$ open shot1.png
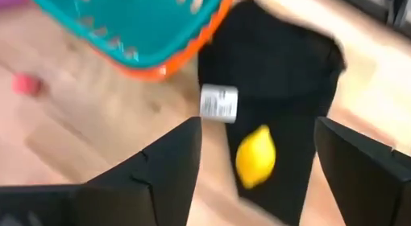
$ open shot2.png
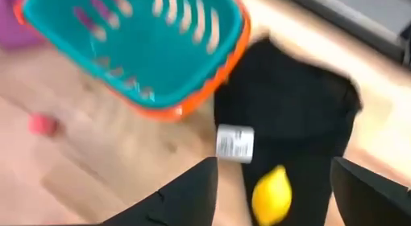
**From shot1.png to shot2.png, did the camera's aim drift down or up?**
Up

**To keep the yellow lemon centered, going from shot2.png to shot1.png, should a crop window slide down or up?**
Up

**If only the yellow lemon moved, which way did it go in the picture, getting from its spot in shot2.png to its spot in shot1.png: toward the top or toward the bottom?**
Toward the top

